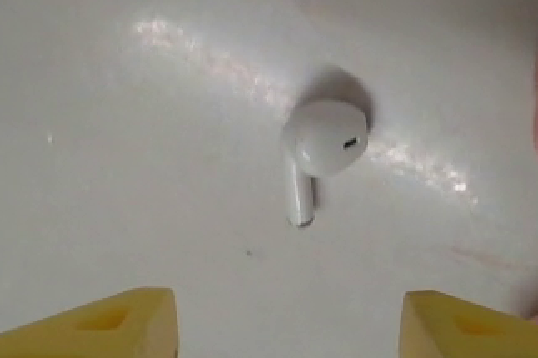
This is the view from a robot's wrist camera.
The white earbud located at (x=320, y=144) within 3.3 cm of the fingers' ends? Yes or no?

no

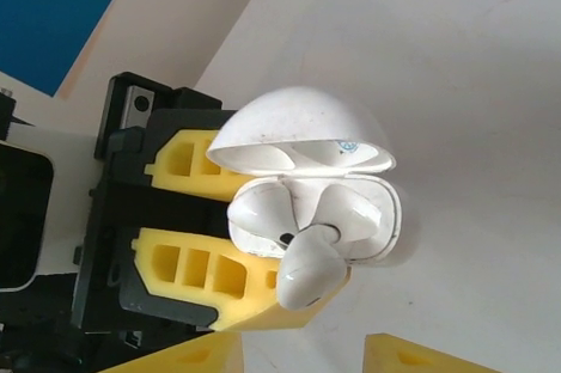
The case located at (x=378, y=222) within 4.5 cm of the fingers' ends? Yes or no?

yes

